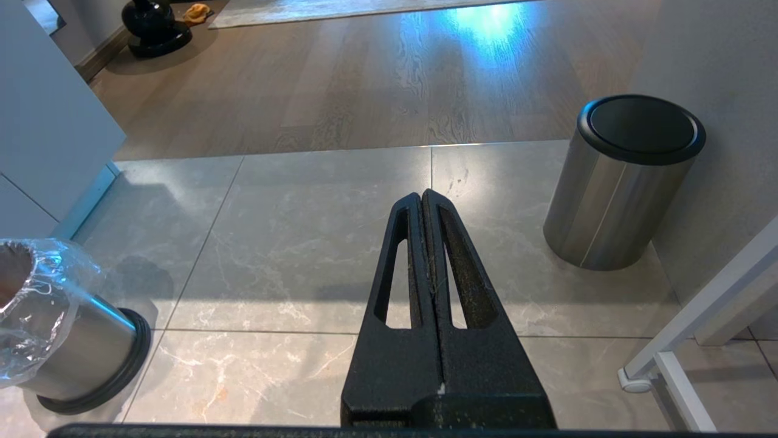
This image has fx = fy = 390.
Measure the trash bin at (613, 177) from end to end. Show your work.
True size ≈ 35.1 cm
Endpoints: (567, 261), (658, 98)
Size in pixels = √((658 - 567)² + (261 - 98)²) = 187 px
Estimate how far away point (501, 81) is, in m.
1.320
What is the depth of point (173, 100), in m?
1.459
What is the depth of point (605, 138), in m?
0.658
